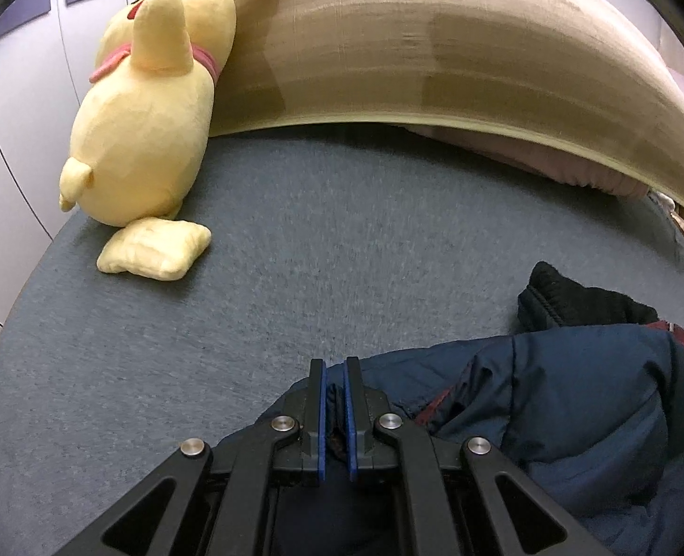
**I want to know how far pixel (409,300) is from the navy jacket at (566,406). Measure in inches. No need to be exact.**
5 in.

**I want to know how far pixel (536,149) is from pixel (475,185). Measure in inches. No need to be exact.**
4 in.

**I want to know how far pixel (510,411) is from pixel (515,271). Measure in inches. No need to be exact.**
6 in.

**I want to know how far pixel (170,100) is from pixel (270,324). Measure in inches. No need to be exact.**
8 in.

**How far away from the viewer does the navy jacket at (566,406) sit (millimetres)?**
88 mm.

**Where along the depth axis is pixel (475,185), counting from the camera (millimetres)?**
294 mm.

